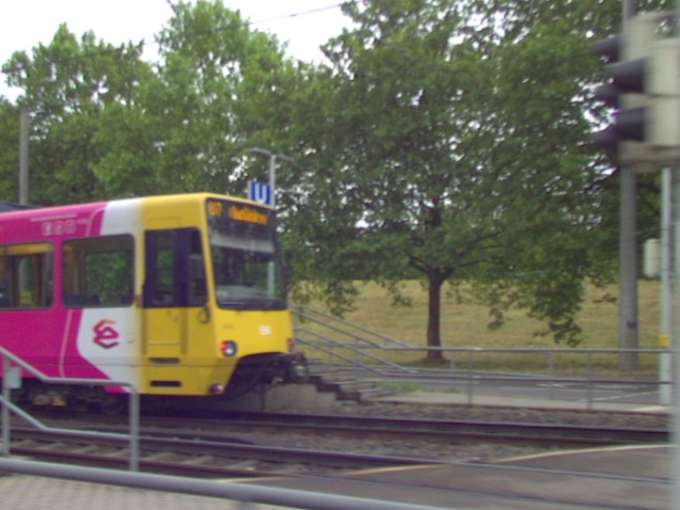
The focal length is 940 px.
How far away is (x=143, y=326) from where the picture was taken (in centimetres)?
1415

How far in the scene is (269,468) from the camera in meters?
10.4

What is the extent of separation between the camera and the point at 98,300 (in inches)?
616

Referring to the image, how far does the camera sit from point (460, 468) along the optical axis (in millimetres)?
9022

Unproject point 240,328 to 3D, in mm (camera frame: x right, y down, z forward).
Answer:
(-1526, 1088, 14171)

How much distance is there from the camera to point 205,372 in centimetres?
1373

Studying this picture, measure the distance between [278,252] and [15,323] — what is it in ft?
15.1

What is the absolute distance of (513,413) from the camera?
14.8 metres

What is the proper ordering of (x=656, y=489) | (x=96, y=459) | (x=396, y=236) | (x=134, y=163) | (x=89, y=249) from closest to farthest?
(x=656, y=489), (x=96, y=459), (x=89, y=249), (x=396, y=236), (x=134, y=163)

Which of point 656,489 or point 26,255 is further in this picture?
point 26,255

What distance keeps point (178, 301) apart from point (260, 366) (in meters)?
2.17

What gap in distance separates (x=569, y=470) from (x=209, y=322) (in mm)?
6281

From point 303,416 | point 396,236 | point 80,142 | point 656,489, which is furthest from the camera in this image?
point 80,142

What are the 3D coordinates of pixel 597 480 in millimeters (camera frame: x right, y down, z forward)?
(2213, 1906, 8367)

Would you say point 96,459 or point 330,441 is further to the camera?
point 330,441

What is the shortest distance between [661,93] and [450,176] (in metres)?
32.2

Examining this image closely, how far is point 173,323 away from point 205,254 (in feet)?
3.72

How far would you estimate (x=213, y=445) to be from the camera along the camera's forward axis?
1211 cm

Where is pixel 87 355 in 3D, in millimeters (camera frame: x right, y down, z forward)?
(-4033, 1540, 14570)

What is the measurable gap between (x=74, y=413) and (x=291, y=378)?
3.85 m

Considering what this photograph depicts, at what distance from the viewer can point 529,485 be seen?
8112 mm

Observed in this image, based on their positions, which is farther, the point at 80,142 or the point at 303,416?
the point at 80,142

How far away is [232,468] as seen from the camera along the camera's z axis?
34.3ft
